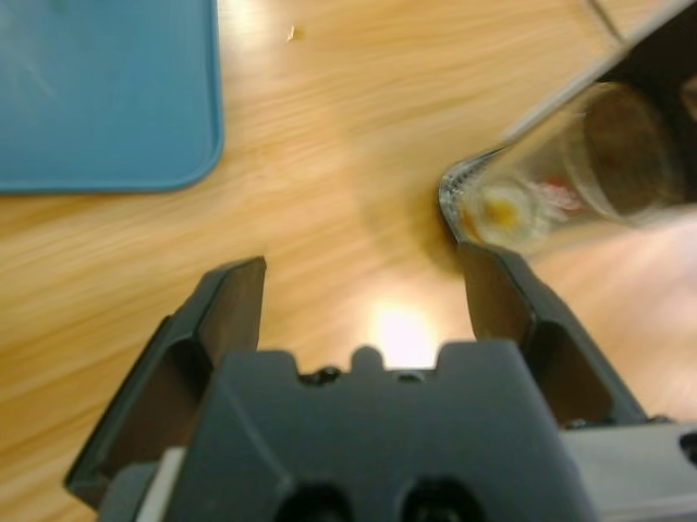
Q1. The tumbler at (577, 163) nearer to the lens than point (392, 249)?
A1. Yes

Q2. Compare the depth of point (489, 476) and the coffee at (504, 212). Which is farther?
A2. The coffee at (504, 212)

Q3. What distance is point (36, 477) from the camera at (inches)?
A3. About 5.8 in

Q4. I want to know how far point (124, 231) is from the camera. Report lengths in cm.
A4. About 17.3 cm

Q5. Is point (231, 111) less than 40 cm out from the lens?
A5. Yes

